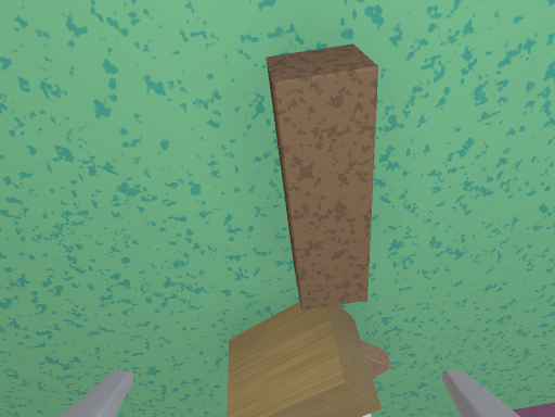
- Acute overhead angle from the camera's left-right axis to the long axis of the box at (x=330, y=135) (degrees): 83
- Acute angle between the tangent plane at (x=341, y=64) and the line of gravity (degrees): 0
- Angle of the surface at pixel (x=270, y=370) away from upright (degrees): 0
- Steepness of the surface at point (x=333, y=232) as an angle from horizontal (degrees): 0
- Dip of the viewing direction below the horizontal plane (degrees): 53
